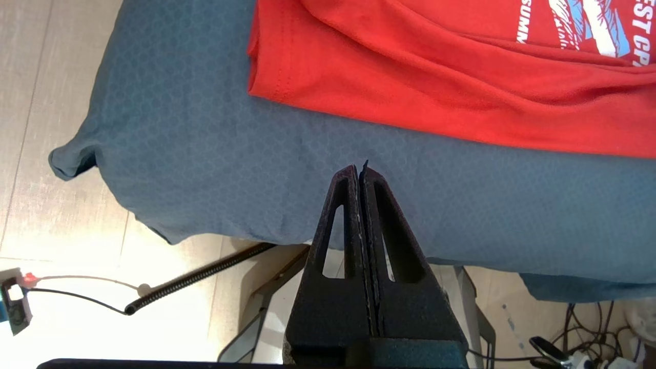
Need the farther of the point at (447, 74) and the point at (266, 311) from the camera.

the point at (266, 311)

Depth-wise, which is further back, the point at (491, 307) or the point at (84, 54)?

the point at (491, 307)

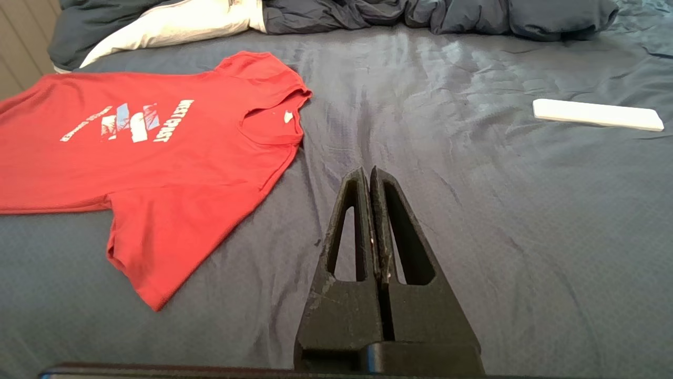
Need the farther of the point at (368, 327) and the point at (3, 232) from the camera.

the point at (3, 232)

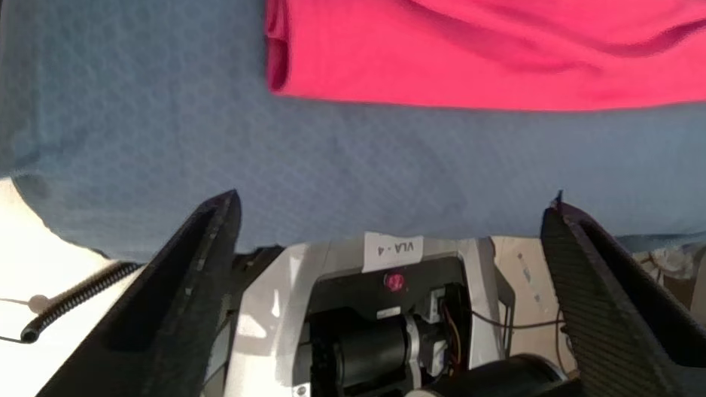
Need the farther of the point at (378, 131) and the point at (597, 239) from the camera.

the point at (378, 131)

